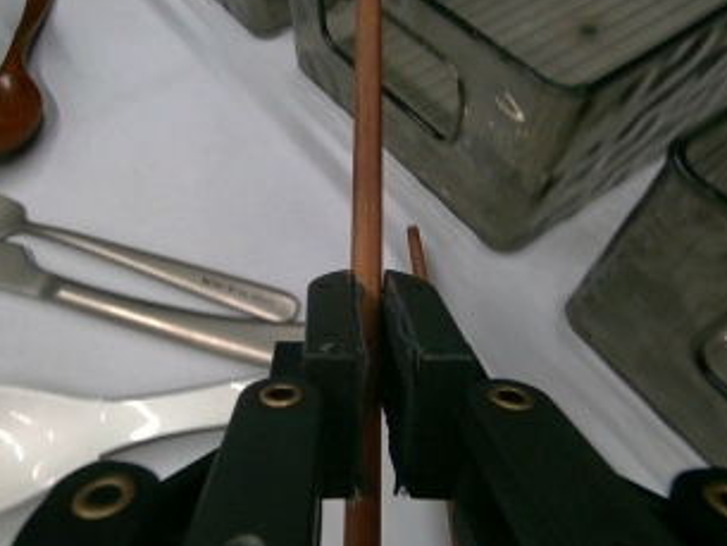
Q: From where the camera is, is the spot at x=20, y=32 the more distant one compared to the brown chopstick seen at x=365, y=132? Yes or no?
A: Yes
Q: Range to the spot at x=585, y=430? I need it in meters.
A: Looks like 0.166 m.
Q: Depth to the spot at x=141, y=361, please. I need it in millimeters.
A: Looks like 178 mm.
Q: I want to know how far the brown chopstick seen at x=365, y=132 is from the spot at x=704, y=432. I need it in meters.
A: Straight line: 0.131 m.
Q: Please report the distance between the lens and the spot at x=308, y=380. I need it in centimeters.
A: Roughly 7.2 cm from the viewpoint.
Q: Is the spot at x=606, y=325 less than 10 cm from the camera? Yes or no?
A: No
